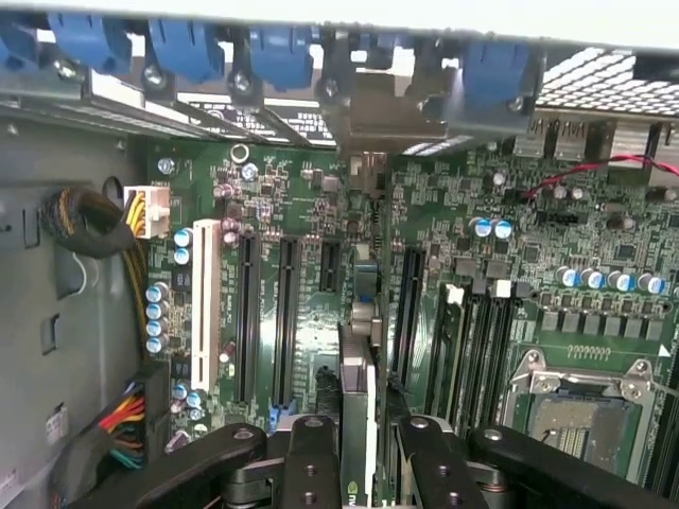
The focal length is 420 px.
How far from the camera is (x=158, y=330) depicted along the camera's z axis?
0.701 ft

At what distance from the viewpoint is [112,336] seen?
0.20m

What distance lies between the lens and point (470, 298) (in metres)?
0.20

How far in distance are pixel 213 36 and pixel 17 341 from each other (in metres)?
0.13

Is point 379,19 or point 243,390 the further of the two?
point 243,390

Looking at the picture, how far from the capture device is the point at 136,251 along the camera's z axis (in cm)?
20.6

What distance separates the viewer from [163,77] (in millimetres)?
94

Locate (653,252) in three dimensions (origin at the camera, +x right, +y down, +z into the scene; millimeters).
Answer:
(155, -3, 204)

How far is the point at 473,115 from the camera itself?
9.3 centimetres

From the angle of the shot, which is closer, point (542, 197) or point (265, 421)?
point (542, 197)

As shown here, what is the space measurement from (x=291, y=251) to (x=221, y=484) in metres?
0.13

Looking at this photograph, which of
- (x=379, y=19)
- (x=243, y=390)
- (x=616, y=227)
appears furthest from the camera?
(x=243, y=390)

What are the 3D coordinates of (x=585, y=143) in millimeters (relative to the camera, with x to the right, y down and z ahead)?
(108, -51, 181)

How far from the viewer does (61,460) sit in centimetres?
16.8

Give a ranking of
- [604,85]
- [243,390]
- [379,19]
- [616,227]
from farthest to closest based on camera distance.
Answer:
[243,390] → [616,227] → [604,85] → [379,19]

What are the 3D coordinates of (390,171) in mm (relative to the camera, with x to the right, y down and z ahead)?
(24, -40, 191)

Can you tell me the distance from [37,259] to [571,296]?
235mm

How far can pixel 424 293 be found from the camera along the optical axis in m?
0.21

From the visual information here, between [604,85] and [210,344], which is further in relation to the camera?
[210,344]

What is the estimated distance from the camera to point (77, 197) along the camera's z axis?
0.16 m

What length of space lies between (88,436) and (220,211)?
115 millimetres

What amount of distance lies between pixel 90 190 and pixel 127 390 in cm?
9.7
